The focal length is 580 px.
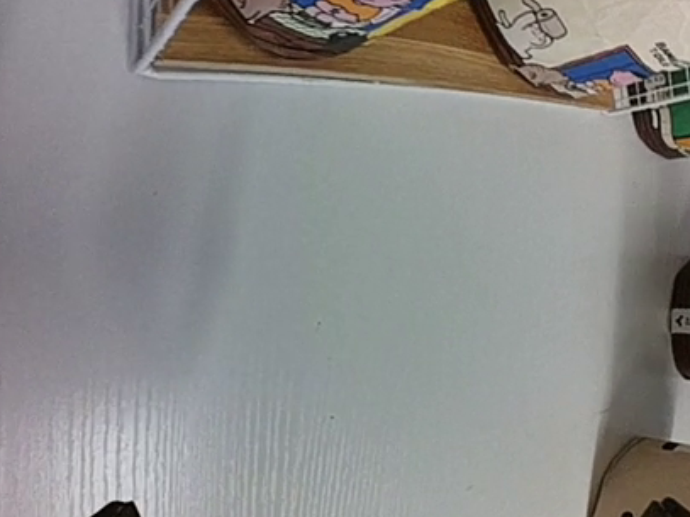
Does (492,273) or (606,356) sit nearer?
(492,273)

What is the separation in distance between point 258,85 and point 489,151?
132 millimetres

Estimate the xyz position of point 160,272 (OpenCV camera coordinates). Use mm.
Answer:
(-70, 5, 212)

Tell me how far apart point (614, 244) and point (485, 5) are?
0.187 m

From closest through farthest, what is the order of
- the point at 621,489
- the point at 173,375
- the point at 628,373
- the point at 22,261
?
the point at 22,261
the point at 173,375
the point at 621,489
the point at 628,373

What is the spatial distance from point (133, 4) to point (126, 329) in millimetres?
126

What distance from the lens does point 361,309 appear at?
258 mm

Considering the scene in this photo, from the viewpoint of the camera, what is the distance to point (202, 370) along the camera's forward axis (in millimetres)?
220

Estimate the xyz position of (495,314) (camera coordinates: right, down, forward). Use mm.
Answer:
(80, 30, 300)

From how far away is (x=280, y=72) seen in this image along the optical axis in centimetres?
23.1

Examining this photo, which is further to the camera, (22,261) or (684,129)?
(684,129)

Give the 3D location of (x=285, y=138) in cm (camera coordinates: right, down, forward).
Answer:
(-2.5, -5.0, 23.9)

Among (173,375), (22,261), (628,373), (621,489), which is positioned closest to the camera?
(22,261)

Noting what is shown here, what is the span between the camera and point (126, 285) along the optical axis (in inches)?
8.10

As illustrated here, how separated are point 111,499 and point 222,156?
14.2 cm

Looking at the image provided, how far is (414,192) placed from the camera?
27.3cm

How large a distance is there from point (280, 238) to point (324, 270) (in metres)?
0.025

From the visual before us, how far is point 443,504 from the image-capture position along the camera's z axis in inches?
11.08

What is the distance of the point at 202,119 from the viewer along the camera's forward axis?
0.724 ft

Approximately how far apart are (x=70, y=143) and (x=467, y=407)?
0.736 ft

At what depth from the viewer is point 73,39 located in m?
0.193

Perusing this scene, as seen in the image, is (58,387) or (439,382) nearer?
(58,387)

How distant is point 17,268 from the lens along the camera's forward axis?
18.5 cm
